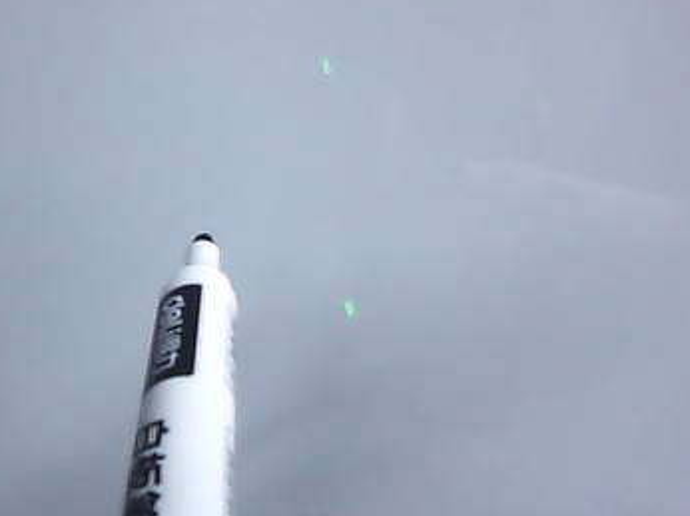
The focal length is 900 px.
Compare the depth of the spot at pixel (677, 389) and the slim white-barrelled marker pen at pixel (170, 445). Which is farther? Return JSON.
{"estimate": "spot at pixel (677, 389)"}
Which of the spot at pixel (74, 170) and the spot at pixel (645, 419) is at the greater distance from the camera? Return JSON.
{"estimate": "spot at pixel (74, 170)"}
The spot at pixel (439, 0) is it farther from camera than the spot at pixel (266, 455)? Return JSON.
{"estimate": false}
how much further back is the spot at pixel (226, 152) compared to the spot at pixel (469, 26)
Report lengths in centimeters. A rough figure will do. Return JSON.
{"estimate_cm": 4}
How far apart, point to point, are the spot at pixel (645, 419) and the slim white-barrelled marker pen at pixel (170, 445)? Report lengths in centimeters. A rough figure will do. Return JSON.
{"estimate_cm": 13}
